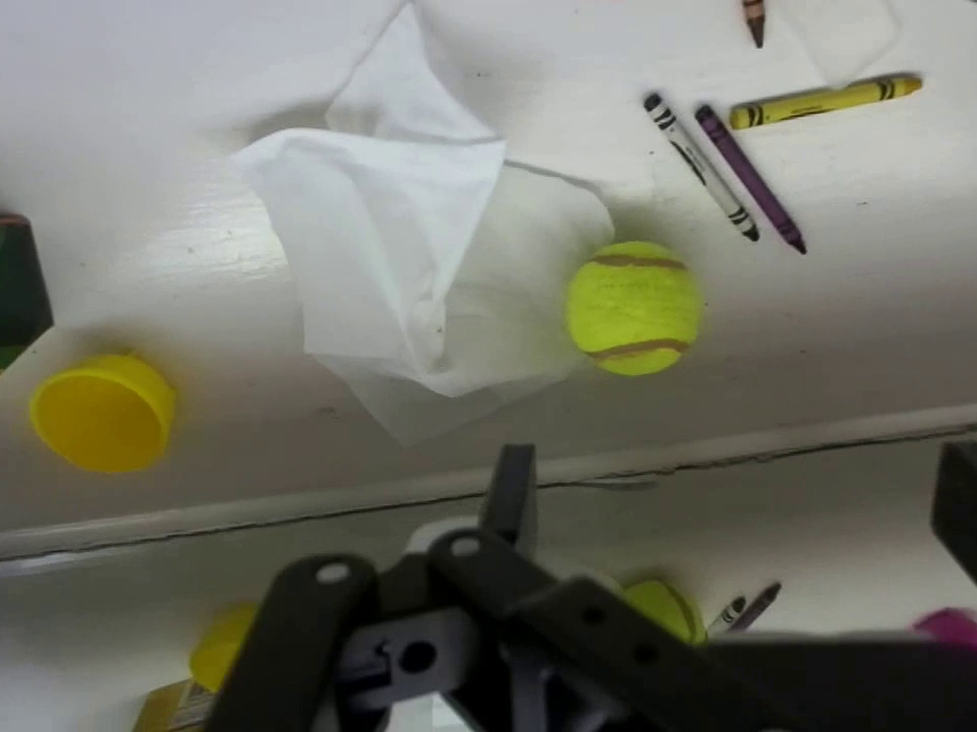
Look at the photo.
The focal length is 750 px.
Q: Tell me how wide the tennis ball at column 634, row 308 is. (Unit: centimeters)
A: 6.1
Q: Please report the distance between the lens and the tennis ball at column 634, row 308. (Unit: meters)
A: 0.328
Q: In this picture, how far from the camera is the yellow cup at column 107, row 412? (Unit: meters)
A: 0.379
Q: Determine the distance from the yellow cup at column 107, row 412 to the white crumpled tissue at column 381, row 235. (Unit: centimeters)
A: 17.0
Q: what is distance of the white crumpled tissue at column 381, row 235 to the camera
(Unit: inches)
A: 14.1
